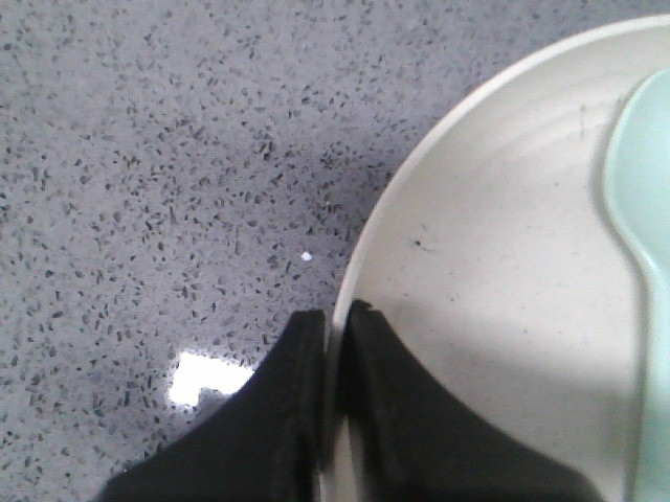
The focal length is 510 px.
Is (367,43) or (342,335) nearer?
(342,335)

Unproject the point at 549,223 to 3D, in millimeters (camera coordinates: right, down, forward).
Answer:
(62, -1, 150)

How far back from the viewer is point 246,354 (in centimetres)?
15.4

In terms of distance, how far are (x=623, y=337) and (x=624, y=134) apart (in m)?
0.058

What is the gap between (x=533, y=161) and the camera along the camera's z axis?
5.81 inches

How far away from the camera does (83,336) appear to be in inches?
6.21

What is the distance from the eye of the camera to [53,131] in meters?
0.169

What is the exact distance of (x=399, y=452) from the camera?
65mm

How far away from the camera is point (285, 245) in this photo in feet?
0.520

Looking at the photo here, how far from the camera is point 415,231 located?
0.144 metres

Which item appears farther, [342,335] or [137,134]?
[137,134]

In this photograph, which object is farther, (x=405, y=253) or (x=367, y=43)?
(x=367, y=43)

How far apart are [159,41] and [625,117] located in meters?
0.145

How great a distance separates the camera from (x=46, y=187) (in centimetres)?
16.6

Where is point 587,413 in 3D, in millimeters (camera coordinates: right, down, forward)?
(71, 53, 147)

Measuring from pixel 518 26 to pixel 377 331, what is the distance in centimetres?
11.3

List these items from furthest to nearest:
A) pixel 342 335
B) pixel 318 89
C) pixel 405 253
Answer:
pixel 318 89, pixel 405 253, pixel 342 335

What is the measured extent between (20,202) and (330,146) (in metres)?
0.101

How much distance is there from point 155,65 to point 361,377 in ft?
0.423

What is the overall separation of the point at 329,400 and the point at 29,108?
138 millimetres

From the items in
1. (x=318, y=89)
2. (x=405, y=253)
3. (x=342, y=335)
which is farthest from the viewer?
(x=318, y=89)

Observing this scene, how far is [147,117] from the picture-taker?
16.8 cm

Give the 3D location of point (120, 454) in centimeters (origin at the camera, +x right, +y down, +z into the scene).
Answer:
(-6.3, 6.6, 15.2)
